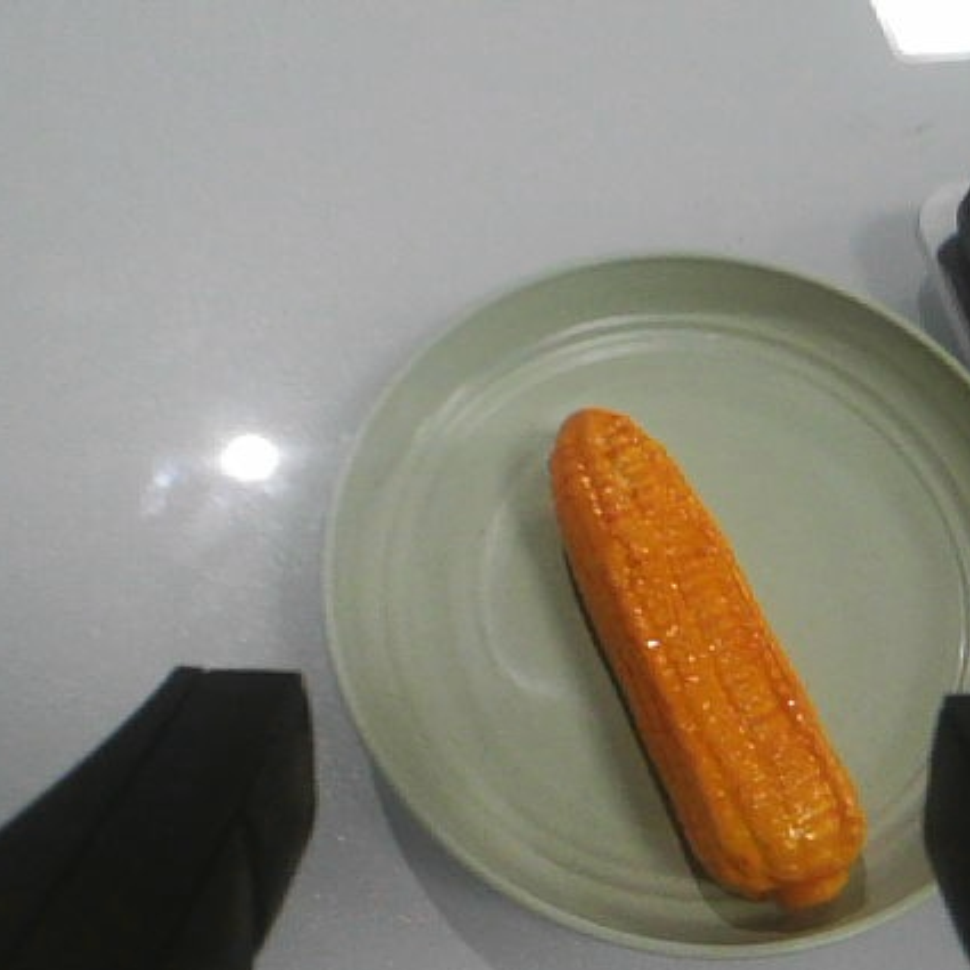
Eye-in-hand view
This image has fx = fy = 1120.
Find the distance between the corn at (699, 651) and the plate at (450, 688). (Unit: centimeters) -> They're about 6.8 centimeters apart.
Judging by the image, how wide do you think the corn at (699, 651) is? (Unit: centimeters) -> I'd put it at 4.1 centimeters.
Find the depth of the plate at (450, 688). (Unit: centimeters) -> About 28.9 centimeters from the camera.
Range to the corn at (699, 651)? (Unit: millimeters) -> Roughly 268 millimeters from the viewpoint.
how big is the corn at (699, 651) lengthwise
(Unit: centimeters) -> It measures roughly 13.7 centimeters.
